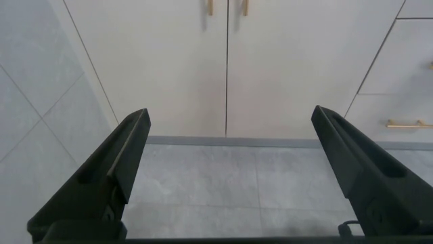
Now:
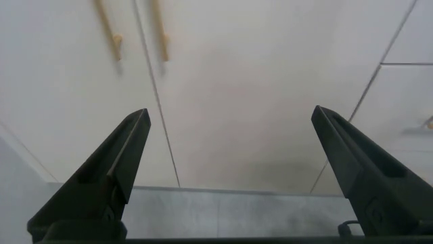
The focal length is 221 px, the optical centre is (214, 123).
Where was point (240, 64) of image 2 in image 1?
[297, 20]
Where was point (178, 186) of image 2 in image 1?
[225, 133]
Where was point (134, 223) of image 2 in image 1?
[186, 168]
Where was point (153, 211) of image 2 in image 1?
[200, 160]
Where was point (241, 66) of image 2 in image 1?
[298, 21]
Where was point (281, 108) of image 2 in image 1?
[320, 56]
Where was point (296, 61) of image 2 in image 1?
[335, 17]
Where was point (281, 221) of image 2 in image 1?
[306, 165]
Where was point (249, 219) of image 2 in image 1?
[280, 163]
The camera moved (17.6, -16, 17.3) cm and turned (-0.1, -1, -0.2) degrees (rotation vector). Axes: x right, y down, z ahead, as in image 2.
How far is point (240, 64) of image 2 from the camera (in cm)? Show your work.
Match in image 1: (297, 20)
Lens distortion: small
With the camera's turn undone = (297, 20) rotated by (0.1, 1, 0.2) degrees = (302, 19)
Disparity in x = 302 - 240 = 62 px
Pixels from centre = 302 - 214 = 88 px
Depth = (focal length · move right - pixels from centre · move ahead) / disparity = (221 · 17.6 - 88 · 17.3) / 62 = (3889.6 - 1522.4) / 62 = 2367.2 / 62 = 38.2 cm
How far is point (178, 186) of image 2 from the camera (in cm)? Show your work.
Match in image 1: (225, 133)
Lens distortion: small
With the camera's turn undone = (225, 133) rotated by (0.1, 1, 0.2) degrees = (229, 133)
Disparity in y = 133 - 186 = -53 px
Pixels from centre = 133 - 123 = 10 px
Depth = (focal length · move down - pixels from centre · move ahead) / disparity = (221 · (-16) - 10 · 17.3) / (-53) = (-3536 - 173) / (-53) = -3709 / (-53) = 70.0 cm
